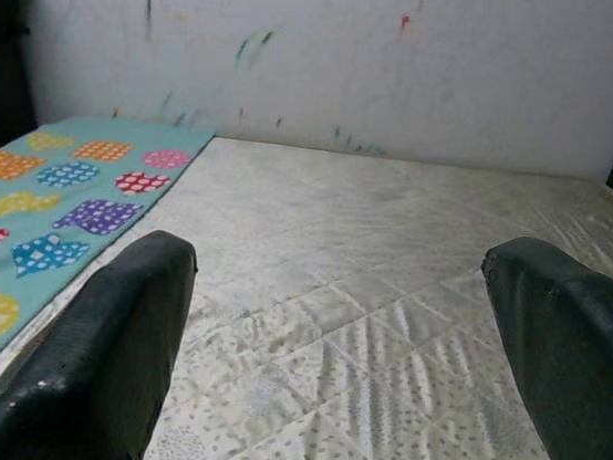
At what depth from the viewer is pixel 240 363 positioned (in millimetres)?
613

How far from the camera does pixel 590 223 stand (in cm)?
112.9

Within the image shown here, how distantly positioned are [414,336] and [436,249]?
299 mm

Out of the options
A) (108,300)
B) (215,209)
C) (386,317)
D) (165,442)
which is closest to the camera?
(108,300)

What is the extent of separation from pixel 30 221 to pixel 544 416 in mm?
986

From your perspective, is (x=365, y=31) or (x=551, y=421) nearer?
(x=551, y=421)

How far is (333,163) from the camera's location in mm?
1345

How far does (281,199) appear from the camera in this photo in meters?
1.087

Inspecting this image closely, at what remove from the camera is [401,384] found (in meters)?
0.604

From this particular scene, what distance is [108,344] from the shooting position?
2.41 inches

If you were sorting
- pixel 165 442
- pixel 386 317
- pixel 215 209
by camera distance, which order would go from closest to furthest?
pixel 165 442 → pixel 386 317 → pixel 215 209

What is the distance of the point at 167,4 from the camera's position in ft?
4.288

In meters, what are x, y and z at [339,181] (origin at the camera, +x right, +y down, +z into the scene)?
(0.089, -0.131, 1.221)

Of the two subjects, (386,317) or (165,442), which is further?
(386,317)

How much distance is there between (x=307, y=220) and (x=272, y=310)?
32.4cm

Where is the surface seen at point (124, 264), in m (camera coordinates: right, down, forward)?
(-0.031, 0.006, 0.077)

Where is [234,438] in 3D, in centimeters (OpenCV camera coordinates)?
(-8.3, 23.9, 51.3)

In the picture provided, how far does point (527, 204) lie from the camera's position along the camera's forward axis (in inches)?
47.43

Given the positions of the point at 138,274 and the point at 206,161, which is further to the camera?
the point at 206,161

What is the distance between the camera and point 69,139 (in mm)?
1255

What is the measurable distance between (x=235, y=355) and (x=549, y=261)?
22.96 inches

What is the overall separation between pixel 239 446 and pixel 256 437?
2.1 cm

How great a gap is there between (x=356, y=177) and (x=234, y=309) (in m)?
0.661
